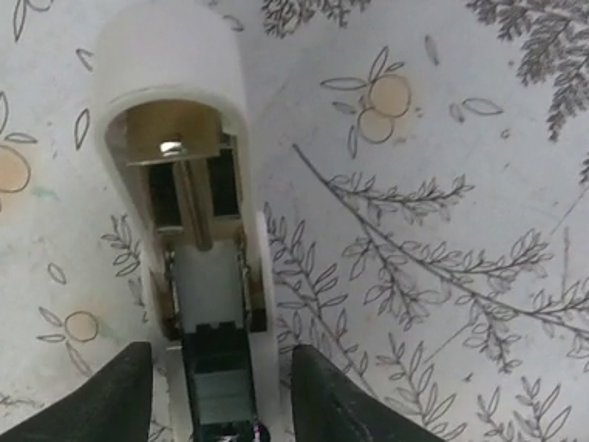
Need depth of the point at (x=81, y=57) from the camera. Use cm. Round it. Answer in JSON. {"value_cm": 14}
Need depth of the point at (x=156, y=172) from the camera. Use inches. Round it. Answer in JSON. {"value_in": 4}
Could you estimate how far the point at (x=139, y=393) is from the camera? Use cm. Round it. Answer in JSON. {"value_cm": 12}
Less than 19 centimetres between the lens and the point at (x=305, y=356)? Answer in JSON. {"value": true}
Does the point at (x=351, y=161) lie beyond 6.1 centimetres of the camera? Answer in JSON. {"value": true}
